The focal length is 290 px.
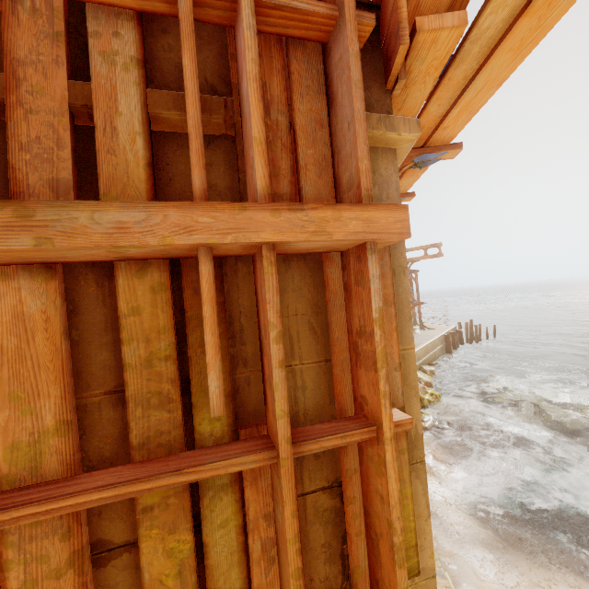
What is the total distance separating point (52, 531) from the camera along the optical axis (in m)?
1.04

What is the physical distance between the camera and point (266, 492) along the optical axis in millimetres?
1251

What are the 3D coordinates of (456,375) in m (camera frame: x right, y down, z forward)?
(10.71, 5.31, 19.42)

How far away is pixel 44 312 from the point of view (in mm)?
1059

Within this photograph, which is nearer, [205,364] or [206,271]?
[206,271]

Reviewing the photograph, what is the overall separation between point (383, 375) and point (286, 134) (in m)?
1.13

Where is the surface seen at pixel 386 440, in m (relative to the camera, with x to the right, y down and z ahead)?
(0.36, 0.57, 1.15)

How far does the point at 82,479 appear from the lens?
99 centimetres

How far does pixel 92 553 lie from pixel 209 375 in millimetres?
925

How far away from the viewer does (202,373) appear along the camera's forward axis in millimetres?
1200

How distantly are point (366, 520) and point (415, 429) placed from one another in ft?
1.67

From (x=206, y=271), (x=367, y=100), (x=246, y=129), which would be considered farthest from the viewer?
(x=367, y=100)

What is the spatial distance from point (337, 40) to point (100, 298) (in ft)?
4.84

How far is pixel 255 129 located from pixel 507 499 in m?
10.0

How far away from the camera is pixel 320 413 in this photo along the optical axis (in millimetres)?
1450

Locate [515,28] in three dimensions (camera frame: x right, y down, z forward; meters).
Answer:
(1.04, -1.25, 1.38)

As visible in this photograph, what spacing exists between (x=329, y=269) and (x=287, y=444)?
751 mm

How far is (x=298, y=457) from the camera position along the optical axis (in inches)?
55.5

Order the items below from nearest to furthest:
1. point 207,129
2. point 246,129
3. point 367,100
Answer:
point 246,129
point 207,129
point 367,100

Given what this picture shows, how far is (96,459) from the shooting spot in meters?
1.18

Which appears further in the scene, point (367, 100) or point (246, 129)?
point (367, 100)

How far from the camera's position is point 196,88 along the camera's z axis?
3.34ft
